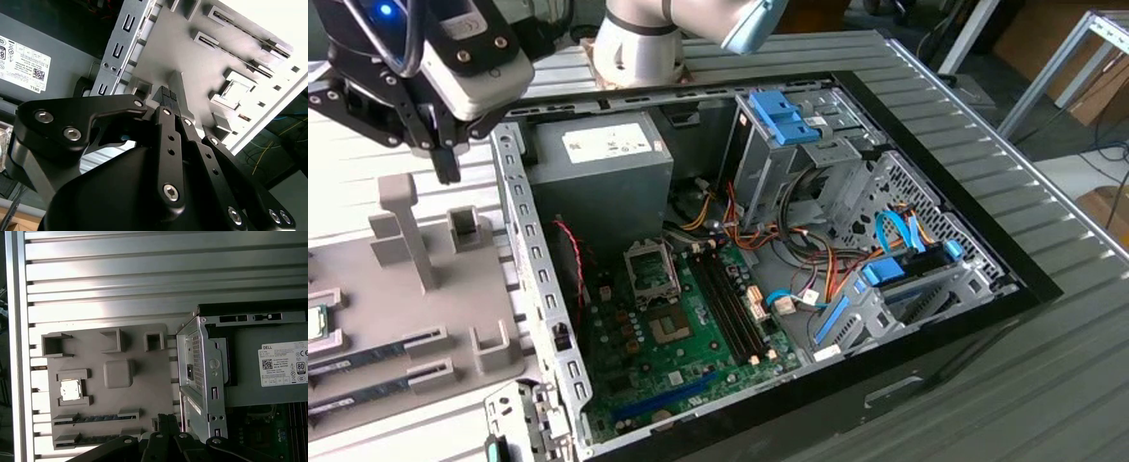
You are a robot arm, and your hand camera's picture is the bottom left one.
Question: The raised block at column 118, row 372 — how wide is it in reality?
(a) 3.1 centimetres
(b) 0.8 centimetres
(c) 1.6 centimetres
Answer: (a)

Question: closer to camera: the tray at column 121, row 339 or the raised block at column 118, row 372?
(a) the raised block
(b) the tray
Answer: (a)

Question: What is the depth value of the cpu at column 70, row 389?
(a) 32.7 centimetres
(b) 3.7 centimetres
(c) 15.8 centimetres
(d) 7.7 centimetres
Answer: (a)

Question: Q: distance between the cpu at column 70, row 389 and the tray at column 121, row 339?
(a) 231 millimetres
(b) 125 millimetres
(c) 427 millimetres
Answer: (b)

